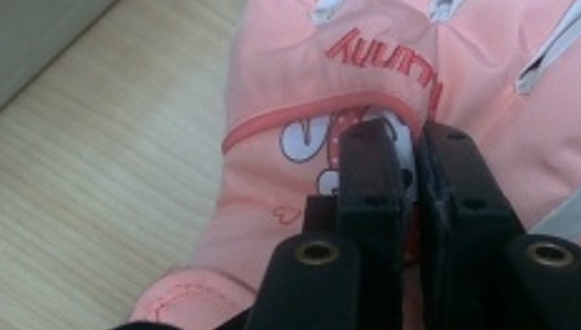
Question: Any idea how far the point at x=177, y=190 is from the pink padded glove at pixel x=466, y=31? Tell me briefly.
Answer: Estimated: 17.8 cm.

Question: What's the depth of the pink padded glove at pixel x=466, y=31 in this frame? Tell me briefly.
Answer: 12.9 cm or so.

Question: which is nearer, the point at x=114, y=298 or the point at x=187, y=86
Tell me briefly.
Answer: The nearer one is the point at x=114, y=298.

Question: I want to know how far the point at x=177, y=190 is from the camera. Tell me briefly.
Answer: The point at x=177, y=190 sits about 27.2 cm away.

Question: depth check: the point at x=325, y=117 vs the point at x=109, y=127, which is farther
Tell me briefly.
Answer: Looks like the point at x=109, y=127.

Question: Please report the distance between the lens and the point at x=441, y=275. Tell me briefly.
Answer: About 7.8 cm.

